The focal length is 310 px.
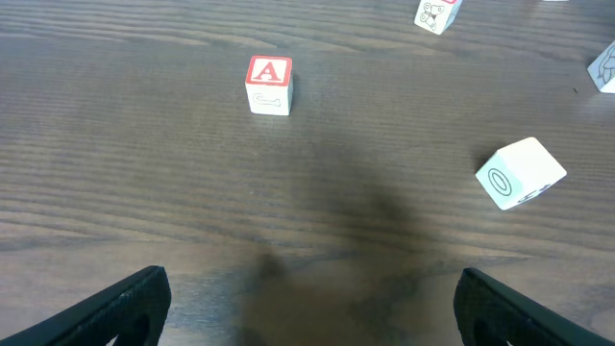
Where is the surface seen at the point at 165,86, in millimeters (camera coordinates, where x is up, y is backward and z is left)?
(71, -253, 117)

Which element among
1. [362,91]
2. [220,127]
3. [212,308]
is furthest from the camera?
[362,91]

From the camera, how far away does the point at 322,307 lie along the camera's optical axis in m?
0.172

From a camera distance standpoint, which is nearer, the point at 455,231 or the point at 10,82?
the point at 455,231

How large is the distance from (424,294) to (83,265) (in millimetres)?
198

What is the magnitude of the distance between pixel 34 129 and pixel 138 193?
10.6 cm

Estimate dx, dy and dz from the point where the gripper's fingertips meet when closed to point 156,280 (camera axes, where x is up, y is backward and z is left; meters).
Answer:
(0.003, 0.006, 0.043)

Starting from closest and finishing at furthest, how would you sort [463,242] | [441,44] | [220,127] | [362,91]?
1. [463,242]
2. [220,127]
3. [362,91]
4. [441,44]

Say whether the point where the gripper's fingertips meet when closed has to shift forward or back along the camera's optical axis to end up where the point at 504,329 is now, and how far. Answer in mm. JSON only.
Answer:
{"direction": "back", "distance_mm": 23}

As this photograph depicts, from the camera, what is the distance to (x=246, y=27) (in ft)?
0.958

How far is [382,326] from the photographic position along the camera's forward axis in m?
0.167

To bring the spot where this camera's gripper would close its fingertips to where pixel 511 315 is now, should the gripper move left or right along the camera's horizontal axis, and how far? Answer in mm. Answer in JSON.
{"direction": "right", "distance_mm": 46}

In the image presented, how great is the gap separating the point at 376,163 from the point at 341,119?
0.045 m

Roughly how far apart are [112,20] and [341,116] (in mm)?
242

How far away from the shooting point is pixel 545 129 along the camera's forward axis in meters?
0.238

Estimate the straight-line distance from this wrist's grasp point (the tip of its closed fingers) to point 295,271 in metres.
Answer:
0.089

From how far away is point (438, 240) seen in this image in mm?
192

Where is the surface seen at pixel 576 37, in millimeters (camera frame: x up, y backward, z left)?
(129, -295, -254)

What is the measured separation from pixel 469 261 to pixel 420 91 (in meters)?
0.138

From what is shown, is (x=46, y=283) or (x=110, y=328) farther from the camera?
(x=46, y=283)

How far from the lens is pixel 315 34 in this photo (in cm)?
28.9

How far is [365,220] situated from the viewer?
0.648 feet

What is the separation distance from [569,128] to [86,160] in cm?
35.8

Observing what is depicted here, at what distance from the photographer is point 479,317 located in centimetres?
8.2

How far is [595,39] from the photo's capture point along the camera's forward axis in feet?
0.963

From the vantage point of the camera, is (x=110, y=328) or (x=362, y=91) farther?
(x=362, y=91)

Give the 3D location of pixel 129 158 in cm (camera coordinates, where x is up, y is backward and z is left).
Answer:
(1.1, -21.8, 12.7)
